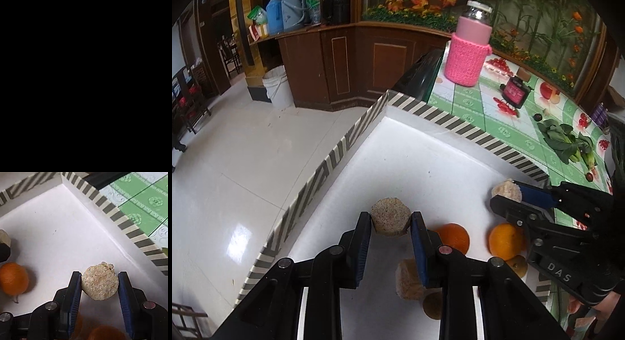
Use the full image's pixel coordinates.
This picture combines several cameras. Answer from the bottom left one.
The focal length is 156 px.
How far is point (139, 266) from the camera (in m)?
0.144
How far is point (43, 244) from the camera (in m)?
0.163
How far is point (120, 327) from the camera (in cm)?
11.4
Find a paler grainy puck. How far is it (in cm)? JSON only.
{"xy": [100, 282], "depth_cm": 11.1}
